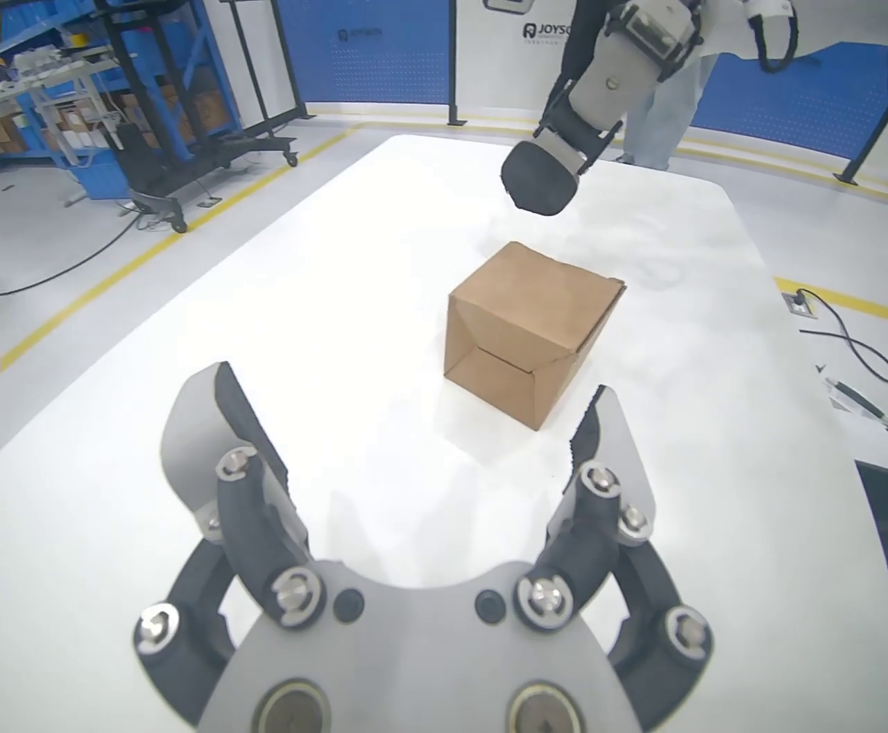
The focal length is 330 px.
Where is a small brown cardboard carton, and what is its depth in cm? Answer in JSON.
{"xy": [530, 334], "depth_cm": 18.2}
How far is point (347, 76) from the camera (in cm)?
278.0
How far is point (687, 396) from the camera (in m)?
0.250
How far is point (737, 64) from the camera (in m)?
1.872
